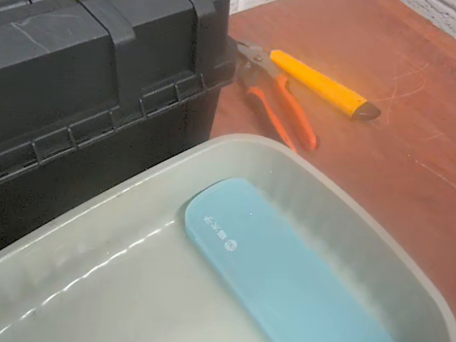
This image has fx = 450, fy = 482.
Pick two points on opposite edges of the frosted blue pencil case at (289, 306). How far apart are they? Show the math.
True span ≈ 7.8 cm
Edges: (262, 329), (333, 272)
Span in the image = √((333 - 262)² + (329 - 272)²) = 91 px
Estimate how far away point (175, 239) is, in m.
0.391
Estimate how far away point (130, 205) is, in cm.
36.0
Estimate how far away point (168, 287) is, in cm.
36.5
